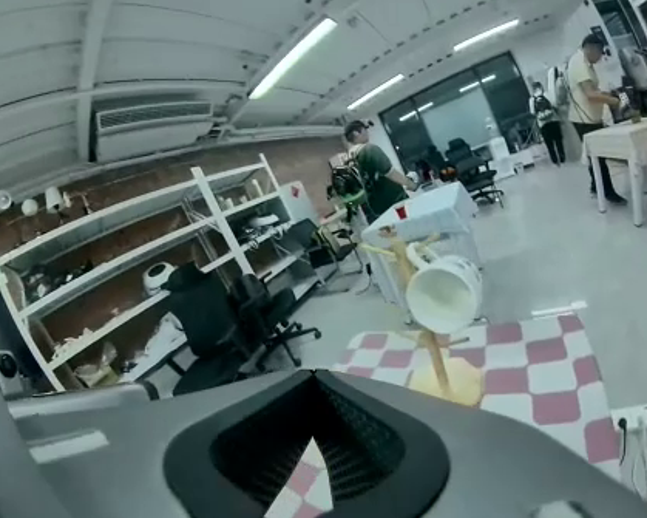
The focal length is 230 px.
<question>is the point at [363, 328] closer than 1.5 m to the camera</question>
<answer>Nope.</answer>
<question>Say which is more distant from the camera: the point at [105, 214] or the point at [244, 164].</question>
<answer>The point at [244, 164].</answer>
<question>What's the 3D distance the point at [244, 164] to the point at [105, 214]?</question>
<answer>2.22 m.</answer>
